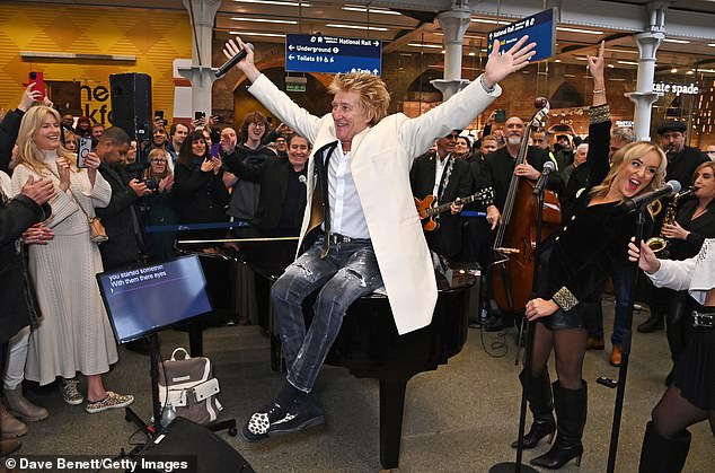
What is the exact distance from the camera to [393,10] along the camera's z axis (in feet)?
39.3

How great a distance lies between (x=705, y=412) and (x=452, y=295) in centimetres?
106

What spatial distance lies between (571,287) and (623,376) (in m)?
0.58

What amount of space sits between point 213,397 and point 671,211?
143 inches

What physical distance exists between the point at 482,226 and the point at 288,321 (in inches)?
137

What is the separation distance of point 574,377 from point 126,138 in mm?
3324

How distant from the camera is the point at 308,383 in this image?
255 cm

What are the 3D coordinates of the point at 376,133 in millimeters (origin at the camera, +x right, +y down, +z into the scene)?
(79, -438, 2584)

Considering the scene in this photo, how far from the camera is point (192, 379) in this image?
3408 millimetres

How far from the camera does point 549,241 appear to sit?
3393mm

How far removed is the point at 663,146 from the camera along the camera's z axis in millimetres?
5730

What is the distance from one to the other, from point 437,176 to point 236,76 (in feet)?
31.9

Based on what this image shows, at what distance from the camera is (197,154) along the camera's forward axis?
5156 mm

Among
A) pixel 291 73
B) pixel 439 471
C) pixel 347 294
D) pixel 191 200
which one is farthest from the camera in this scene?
pixel 291 73

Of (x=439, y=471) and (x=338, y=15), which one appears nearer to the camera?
(x=439, y=471)

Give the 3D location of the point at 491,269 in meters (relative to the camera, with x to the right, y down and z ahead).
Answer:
(1.04, 0.25, 4.70)

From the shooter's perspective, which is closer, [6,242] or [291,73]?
[6,242]

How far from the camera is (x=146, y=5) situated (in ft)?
36.9

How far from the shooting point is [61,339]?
351cm

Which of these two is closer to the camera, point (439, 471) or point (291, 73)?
point (439, 471)

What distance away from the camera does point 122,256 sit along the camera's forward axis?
13.5 feet

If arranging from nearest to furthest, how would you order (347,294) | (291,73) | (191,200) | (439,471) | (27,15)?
(347,294), (439,471), (191,200), (27,15), (291,73)

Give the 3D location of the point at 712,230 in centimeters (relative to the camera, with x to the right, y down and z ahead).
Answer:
(229, -4, 390)
